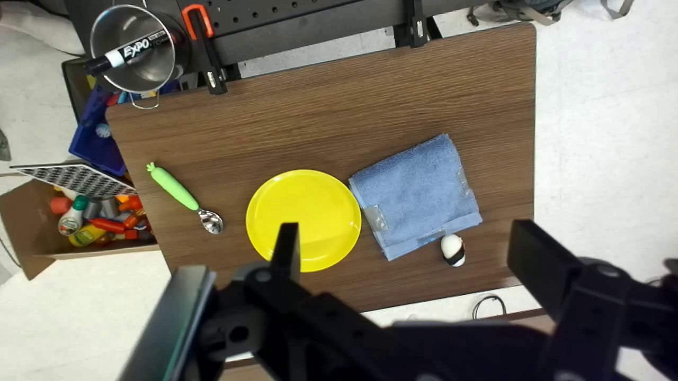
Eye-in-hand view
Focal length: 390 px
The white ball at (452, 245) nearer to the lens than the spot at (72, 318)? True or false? true
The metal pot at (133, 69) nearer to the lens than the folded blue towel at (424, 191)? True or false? true
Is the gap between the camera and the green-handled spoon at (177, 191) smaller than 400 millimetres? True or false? false
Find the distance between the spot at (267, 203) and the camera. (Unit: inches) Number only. 24.7
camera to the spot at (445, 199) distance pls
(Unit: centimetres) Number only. 61.9
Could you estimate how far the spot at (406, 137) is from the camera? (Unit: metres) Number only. 0.601
